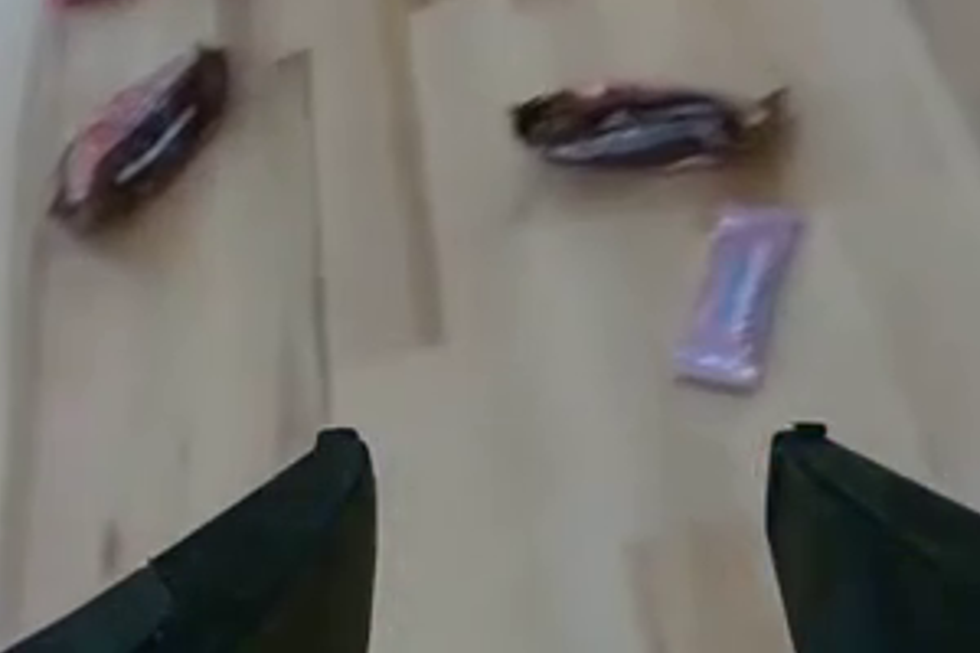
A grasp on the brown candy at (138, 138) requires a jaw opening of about 3.9cm.
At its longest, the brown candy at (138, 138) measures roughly 9.2cm.
